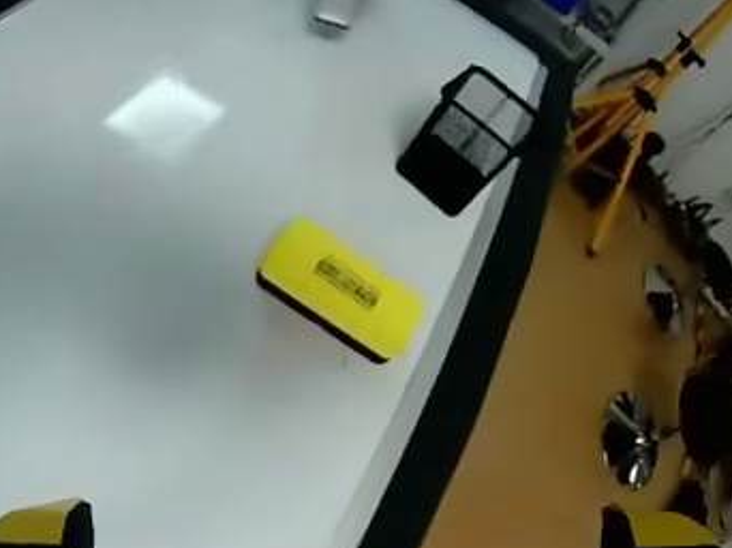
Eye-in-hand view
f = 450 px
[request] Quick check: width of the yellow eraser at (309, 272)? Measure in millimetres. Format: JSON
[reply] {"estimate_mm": 53}
